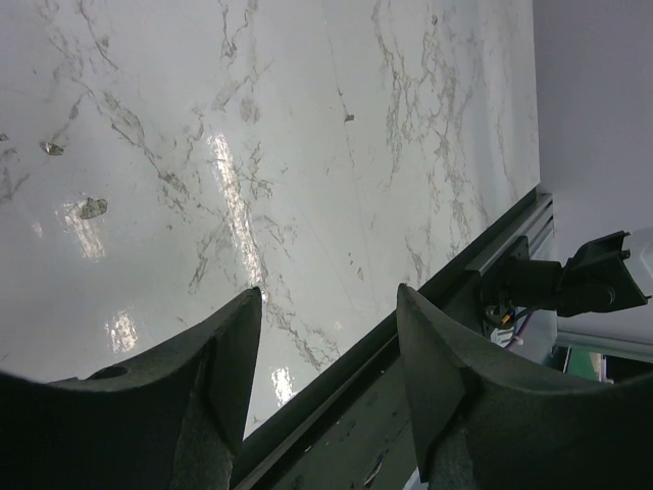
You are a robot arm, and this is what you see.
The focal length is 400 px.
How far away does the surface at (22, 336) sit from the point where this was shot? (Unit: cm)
The depth is 14.0 cm.
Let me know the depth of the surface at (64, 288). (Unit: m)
0.149 m or so.
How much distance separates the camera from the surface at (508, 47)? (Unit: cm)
The surface at (508, 47) sits about 52.4 cm away.
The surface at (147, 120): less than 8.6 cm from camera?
No
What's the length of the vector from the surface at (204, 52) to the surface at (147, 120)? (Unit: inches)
1.8 in
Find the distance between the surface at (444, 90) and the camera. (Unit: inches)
15.1 in.
